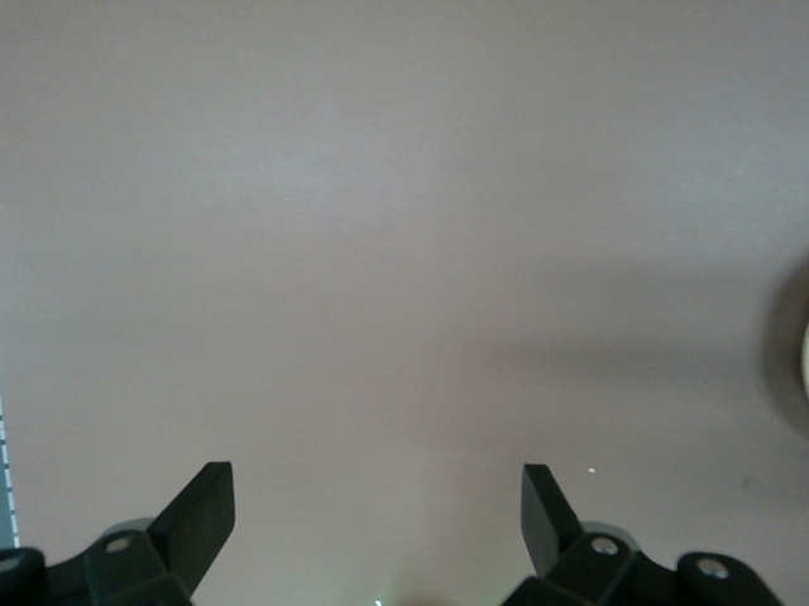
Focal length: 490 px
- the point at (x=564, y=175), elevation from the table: 0.0 centimetres
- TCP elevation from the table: 45.4 centimetres
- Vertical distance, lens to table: 60.2 centimetres
